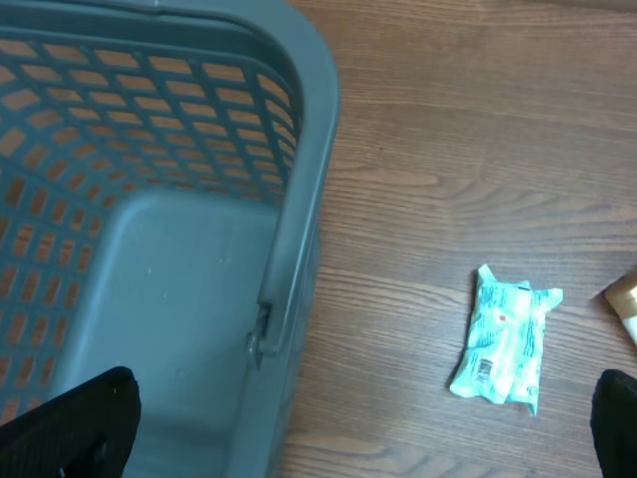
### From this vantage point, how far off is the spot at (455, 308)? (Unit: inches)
Approx. 17.0 in

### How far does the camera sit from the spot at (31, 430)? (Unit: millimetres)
Approx. 70 mm

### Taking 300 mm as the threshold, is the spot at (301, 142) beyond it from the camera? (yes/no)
No

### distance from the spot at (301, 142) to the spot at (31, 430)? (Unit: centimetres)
Approx. 14.9 cm

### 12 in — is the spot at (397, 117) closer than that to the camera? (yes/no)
No

